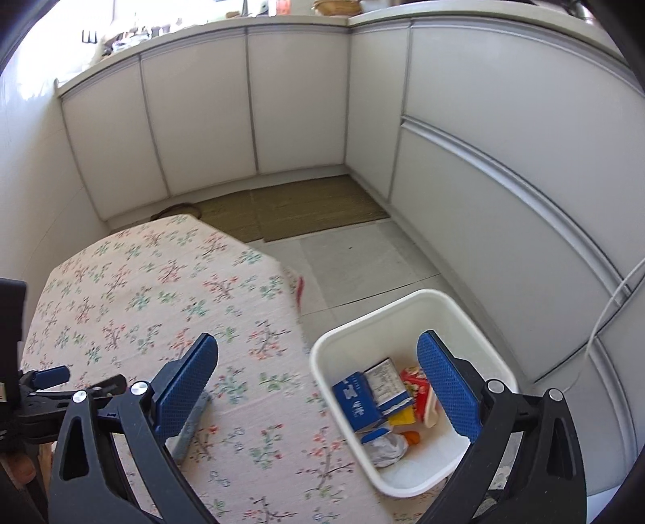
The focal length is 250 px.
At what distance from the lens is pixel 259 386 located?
0.25 metres

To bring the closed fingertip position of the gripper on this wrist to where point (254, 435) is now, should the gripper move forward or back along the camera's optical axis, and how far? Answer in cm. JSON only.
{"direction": "forward", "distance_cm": 7.8}

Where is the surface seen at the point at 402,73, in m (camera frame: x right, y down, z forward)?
(0.245, -0.559, 0.526)

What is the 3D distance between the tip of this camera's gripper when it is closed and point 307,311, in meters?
0.51

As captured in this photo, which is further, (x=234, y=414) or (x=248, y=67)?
(x=248, y=67)

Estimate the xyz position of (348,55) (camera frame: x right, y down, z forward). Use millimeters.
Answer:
(125, -845, 723)

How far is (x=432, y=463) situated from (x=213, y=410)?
364mm

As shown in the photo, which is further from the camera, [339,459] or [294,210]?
[294,210]

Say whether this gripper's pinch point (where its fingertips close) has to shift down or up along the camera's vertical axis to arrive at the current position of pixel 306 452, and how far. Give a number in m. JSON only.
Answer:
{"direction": "down", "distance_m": 0.146}

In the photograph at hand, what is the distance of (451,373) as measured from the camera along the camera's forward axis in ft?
0.25

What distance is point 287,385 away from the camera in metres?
0.25

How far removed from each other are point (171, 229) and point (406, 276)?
638 mm

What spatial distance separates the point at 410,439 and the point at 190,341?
1.411ft

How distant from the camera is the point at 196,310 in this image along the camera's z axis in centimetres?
31.7

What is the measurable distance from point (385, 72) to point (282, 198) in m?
0.65

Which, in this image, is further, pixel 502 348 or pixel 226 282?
pixel 502 348

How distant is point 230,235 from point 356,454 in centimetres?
80.5

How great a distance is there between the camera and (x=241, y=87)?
27.98 inches

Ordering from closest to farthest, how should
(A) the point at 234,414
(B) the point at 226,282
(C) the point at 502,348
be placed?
(A) the point at 234,414
(B) the point at 226,282
(C) the point at 502,348

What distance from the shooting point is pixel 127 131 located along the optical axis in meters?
0.64

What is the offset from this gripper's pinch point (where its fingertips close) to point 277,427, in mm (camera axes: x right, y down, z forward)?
(-43, 128, 85)

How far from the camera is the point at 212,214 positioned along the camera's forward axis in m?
0.94

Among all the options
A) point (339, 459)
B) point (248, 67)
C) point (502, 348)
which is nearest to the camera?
point (339, 459)

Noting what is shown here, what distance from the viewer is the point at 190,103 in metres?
0.68

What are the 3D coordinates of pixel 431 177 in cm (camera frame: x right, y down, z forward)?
(30.7, -24.0, 59.0)

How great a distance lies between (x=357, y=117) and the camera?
0.85 metres

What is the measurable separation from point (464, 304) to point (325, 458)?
1.989ft
